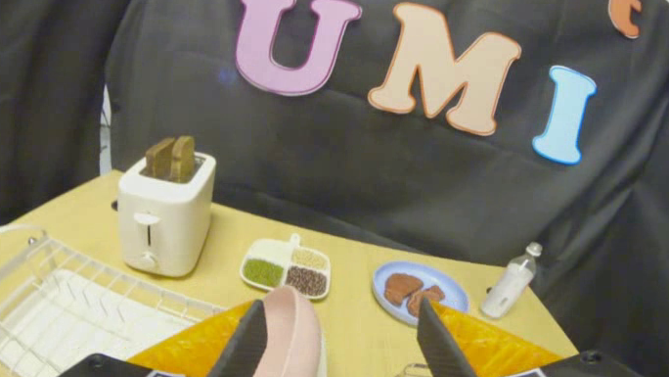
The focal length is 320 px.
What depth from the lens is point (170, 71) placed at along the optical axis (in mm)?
741

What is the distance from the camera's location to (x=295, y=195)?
0.87m

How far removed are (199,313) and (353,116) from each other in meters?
0.61

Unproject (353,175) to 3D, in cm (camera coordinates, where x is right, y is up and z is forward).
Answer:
(4.9, 3.8, 83.6)

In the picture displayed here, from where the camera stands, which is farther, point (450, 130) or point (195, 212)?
point (450, 130)

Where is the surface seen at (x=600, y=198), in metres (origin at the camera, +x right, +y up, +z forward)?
(0.805, -0.041, 0.729)

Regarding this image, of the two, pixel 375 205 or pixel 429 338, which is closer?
pixel 429 338

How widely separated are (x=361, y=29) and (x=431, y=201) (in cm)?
54.4

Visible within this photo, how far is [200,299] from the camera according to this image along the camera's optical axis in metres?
0.46

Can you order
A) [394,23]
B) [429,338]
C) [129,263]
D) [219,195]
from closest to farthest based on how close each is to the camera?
[429,338] → [129,263] → [394,23] → [219,195]

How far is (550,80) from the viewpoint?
0.68 metres

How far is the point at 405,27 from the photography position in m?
0.69

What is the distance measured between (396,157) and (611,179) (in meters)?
0.70

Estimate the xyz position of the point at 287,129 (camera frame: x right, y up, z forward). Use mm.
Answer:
(-123, 173, 807)

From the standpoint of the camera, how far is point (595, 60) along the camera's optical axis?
63.0cm

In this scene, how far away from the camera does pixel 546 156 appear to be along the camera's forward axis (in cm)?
74.5

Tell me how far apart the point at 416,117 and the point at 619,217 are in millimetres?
804

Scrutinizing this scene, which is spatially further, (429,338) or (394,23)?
(394,23)

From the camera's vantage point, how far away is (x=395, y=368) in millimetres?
409

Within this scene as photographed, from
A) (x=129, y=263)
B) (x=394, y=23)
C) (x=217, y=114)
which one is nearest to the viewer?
(x=129, y=263)

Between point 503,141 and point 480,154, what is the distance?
0.08 m

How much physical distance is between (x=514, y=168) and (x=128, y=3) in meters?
1.25

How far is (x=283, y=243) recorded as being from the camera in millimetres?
653
